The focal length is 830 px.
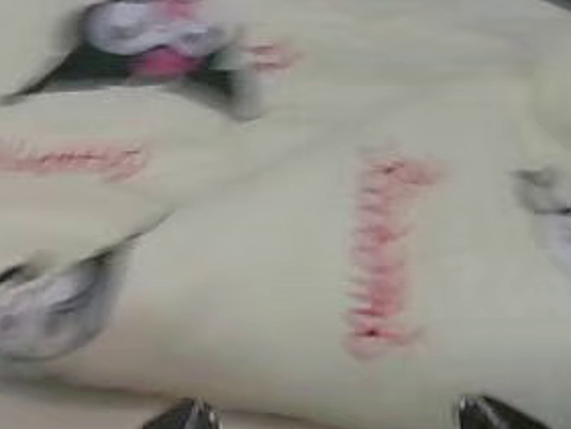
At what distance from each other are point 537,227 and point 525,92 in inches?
6.04

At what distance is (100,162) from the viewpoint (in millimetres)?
642

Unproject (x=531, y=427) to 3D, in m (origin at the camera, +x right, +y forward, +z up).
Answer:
(0.029, 0.095, -0.025)

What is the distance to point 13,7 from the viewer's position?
785mm

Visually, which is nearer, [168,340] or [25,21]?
[168,340]

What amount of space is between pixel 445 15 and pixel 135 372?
0.500 m

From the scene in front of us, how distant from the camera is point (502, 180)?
539 millimetres

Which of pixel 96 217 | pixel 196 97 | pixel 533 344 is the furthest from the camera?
pixel 196 97

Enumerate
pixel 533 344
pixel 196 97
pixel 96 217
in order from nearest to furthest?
pixel 533 344, pixel 96 217, pixel 196 97

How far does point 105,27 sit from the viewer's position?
77.7 cm

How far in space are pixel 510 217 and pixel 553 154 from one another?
79 millimetres

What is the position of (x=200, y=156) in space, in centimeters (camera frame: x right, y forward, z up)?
(-6.5, 64.7, 4.4)

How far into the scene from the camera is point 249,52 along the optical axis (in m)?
0.771

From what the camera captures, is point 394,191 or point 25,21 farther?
point 25,21

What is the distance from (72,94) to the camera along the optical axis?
2.344ft

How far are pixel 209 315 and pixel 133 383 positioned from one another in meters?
0.067

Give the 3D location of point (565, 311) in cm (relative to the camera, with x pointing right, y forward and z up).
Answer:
(15.7, 46.5, -5.5)

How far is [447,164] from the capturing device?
54.9 centimetres

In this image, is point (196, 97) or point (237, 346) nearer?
point (237, 346)

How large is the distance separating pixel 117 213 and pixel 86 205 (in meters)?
0.026

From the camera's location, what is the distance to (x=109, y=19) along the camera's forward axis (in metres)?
0.782

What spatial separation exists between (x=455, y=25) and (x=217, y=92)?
0.805 ft

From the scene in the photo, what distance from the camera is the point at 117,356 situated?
1.562 ft
